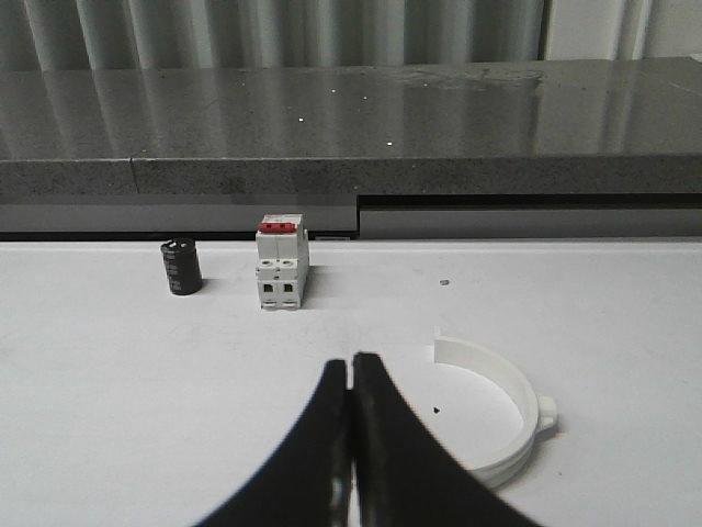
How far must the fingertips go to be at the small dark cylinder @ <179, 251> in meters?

The gap between the jaw tips and the small dark cylinder @ <179, 251> is about 0.398 m.

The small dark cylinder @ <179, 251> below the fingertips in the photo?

No.

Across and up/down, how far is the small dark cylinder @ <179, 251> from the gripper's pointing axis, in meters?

To line the gripper up with the small dark cylinder @ <179, 251> in its own frame, it should move 0.156 m left and 0.100 m down.

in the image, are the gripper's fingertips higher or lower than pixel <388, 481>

The gripper's fingertips are higher in the image.

